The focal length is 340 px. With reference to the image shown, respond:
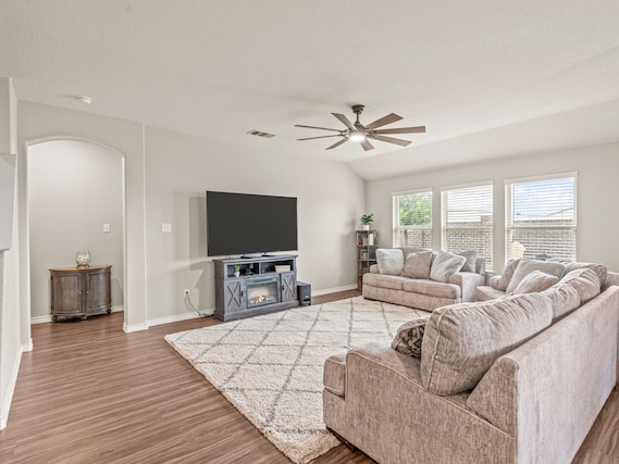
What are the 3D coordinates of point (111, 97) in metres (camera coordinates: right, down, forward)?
(-2.07, -1.42, 3.64)

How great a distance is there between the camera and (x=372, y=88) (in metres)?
3.41

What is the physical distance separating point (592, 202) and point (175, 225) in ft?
18.9

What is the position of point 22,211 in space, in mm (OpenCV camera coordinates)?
(-3049, -220, 3702)

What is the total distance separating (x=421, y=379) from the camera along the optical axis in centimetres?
157

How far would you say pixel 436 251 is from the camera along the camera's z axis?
6.09m

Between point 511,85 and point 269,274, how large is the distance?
3942 millimetres

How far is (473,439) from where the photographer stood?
1.37 metres

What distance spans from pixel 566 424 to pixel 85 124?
16.9ft

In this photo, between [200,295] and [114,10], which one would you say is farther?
[200,295]

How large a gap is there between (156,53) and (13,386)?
9.70 feet

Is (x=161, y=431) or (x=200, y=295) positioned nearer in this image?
(x=161, y=431)

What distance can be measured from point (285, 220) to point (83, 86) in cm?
333

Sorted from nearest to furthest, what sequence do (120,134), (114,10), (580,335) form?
1. (580,335)
2. (114,10)
3. (120,134)

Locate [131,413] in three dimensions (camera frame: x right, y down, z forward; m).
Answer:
(-1.28, 1.30, 2.48)

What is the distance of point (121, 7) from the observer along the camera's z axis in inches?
85.4

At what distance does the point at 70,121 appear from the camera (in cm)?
402

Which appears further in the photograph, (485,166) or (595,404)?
(485,166)

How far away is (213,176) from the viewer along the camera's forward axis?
17.5ft

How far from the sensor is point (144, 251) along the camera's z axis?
14.8 feet

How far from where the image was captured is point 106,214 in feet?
18.4

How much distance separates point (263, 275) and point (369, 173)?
3345mm

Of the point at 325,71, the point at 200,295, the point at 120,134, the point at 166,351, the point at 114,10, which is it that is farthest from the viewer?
the point at 200,295
